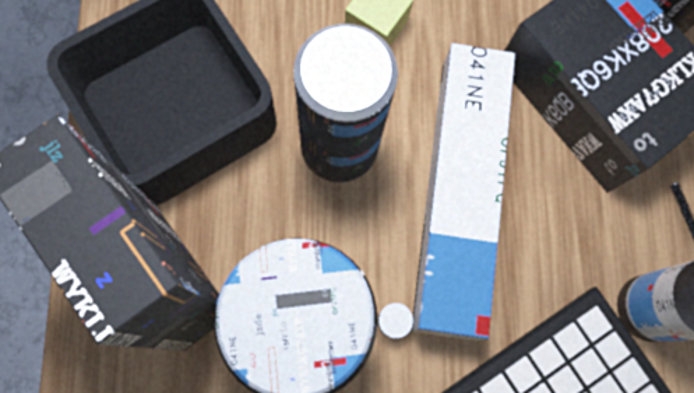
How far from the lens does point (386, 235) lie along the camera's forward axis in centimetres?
46.9

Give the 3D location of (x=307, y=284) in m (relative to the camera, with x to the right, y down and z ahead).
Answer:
(-0.019, 0.044, 0.351)

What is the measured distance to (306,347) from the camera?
0.345m

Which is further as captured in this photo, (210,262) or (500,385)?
(210,262)

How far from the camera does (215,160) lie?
45.2cm

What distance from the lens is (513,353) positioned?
1.446 ft

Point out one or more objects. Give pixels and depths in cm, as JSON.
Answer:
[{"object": "cap", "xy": [394, 320], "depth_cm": 43.9}, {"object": "bin", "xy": [165, 90], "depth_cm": 48.3}, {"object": "jar", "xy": [296, 320], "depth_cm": 34.7}, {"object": "box", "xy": [615, 76], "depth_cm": 43.1}]

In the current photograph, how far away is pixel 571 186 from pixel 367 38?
8.09 inches

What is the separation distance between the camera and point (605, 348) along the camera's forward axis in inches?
17.34

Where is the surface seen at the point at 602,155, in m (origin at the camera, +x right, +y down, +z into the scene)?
(0.167, -0.026, 0.454)

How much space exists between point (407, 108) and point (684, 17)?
7.54 inches

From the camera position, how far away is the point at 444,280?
0.424 meters

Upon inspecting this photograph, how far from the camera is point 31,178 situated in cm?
28.6

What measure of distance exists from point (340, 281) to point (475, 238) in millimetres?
115

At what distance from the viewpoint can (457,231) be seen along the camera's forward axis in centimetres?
43.1

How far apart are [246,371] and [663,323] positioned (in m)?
0.243

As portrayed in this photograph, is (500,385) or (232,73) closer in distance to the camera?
(500,385)
